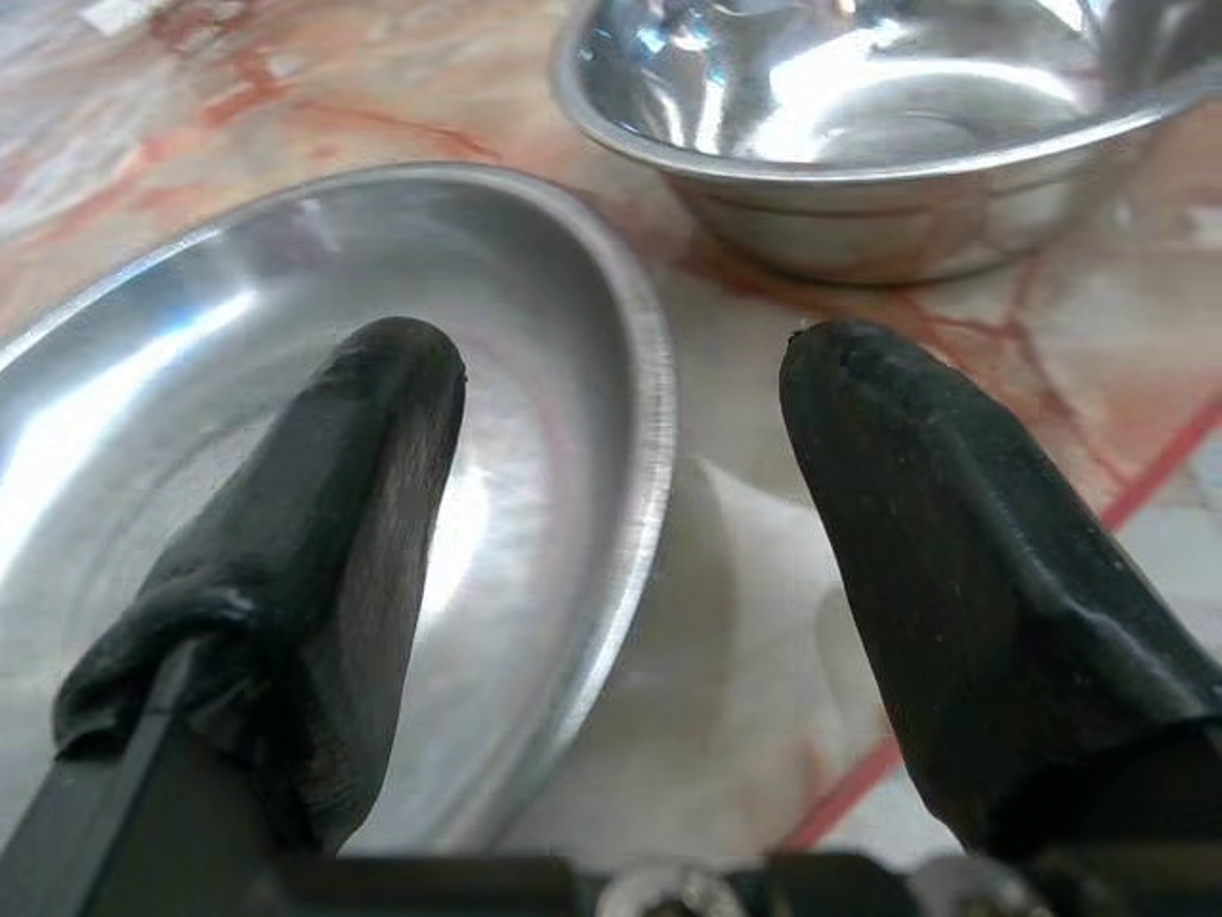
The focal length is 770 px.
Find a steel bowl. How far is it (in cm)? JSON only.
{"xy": [860, 142], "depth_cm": 17.9}
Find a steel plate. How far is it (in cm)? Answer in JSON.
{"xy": [146, 386], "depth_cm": 19.5}
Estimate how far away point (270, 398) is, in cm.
18.4
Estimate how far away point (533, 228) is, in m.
0.164
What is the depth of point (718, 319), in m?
0.166
